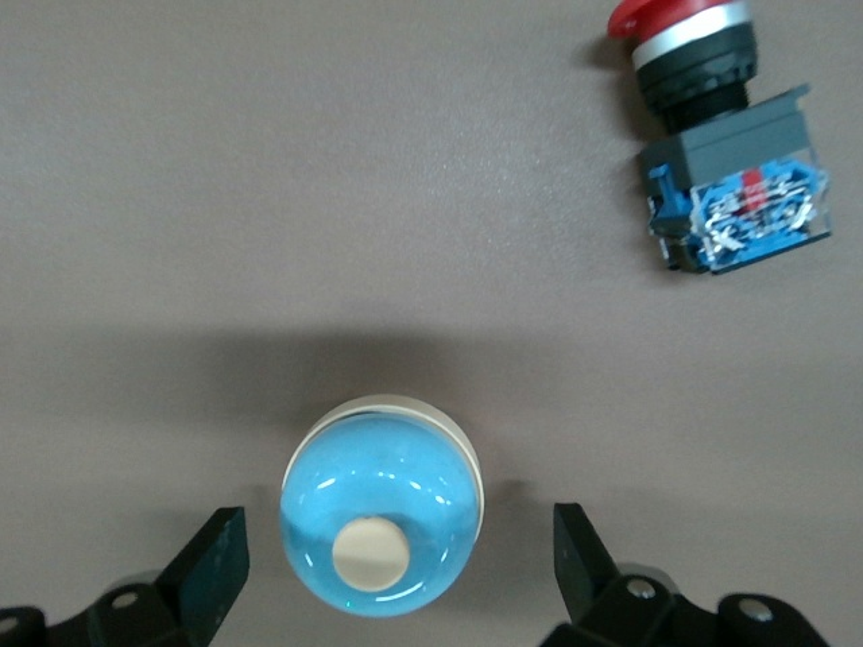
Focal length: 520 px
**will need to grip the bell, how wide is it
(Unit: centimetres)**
6 cm

